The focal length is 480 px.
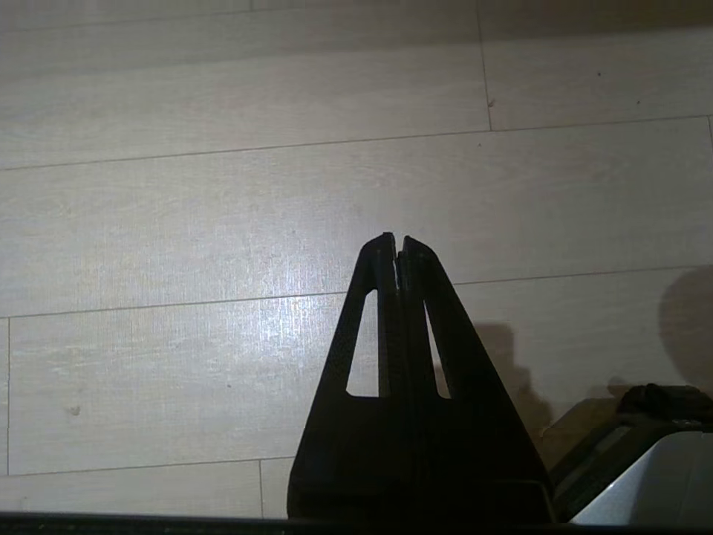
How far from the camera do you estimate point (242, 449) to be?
0.59 m

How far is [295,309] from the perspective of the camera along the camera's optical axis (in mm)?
607

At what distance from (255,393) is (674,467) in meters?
0.43

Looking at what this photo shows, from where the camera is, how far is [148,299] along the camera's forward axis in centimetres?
61.1

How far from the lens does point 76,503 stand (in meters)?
0.58

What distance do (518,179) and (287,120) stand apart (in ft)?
1.02

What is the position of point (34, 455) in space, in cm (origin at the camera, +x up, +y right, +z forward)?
(-23.4, -40.1, 59.0)

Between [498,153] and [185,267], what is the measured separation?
0.43 meters

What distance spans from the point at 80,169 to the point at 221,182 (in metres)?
0.19

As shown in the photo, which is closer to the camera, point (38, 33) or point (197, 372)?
point (197, 372)

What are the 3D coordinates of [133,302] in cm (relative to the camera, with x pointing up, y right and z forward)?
(-4.4, -28.4, 61.0)

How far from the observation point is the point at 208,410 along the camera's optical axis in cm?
59.3

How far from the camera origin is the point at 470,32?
2.116ft

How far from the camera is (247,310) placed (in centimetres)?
60.7

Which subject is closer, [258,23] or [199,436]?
[199,436]

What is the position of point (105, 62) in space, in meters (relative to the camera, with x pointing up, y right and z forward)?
(0.277, -0.337, 0.646)

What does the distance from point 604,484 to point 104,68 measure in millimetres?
735

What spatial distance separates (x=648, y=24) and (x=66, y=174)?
31.38 inches

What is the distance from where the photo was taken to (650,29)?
0.64 m

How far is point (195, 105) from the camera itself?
638 mm
